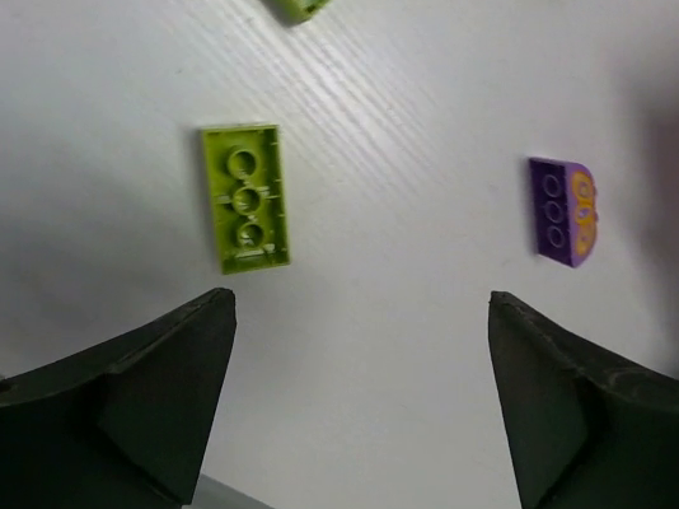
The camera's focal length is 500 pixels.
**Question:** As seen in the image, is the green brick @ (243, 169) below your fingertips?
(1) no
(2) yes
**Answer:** (1) no

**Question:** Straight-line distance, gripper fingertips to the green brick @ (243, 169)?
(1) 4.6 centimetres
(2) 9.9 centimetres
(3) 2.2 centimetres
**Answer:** (2) 9.9 centimetres

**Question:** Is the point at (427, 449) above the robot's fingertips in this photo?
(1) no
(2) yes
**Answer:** (1) no

